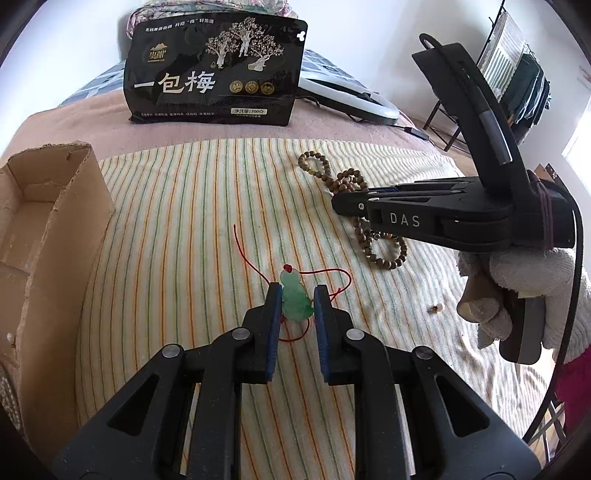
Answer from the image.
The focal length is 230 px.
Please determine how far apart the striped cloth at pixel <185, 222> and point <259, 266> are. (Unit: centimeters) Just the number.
6.6
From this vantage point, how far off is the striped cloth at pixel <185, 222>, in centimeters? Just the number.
15.7
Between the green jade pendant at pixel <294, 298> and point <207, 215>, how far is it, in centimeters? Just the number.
9.4
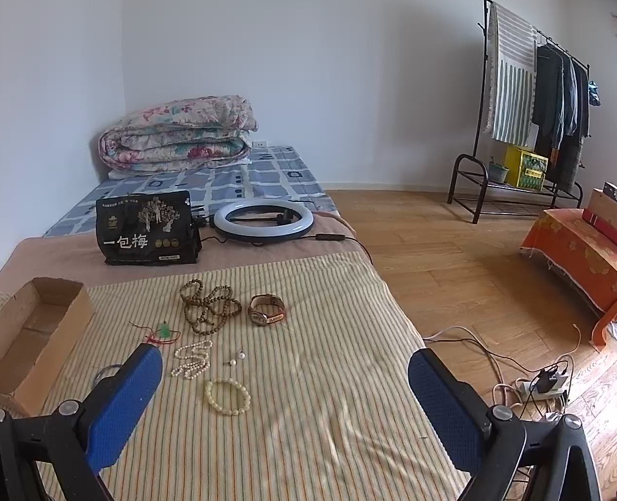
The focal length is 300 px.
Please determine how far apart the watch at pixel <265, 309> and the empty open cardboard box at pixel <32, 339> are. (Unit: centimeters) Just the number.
44.2
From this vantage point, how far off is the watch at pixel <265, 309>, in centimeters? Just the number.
48.3
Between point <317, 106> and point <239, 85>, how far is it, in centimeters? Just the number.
47.9
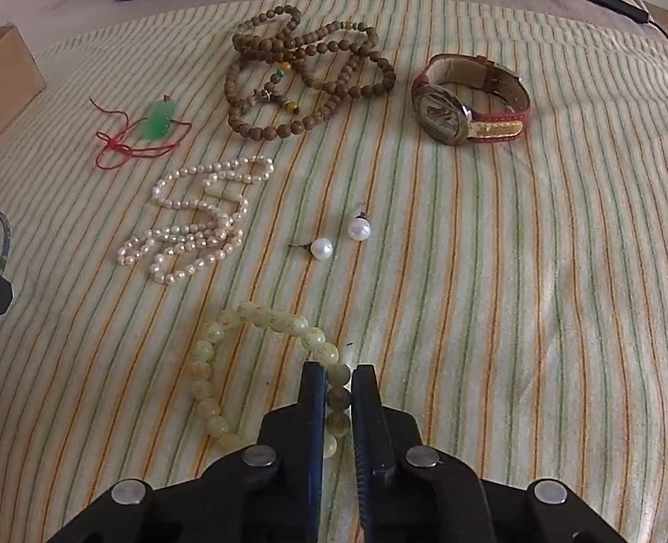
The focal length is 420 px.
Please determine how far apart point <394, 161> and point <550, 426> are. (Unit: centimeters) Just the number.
12.8
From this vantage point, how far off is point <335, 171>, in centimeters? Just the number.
18.1
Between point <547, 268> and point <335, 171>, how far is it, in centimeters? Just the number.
9.9
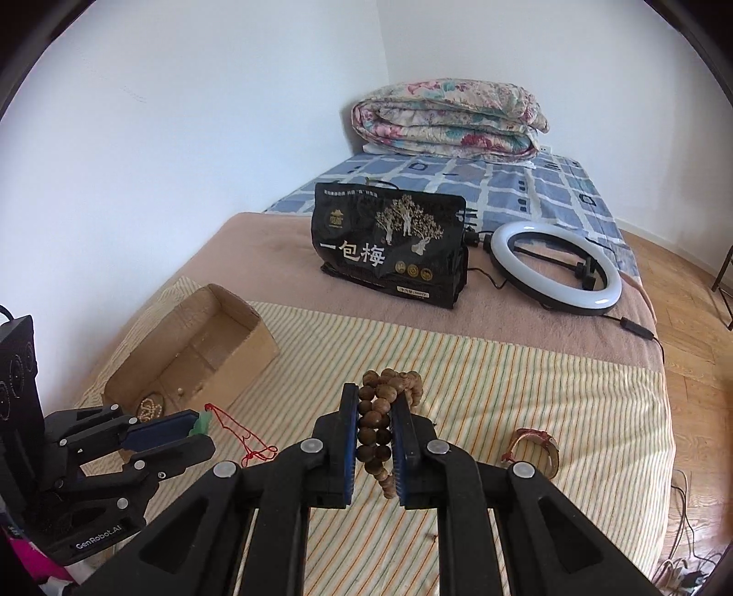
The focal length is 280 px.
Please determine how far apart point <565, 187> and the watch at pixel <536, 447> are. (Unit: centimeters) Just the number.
88.5
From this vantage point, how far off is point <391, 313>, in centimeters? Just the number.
38.1
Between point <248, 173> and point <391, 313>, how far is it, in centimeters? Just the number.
62.4
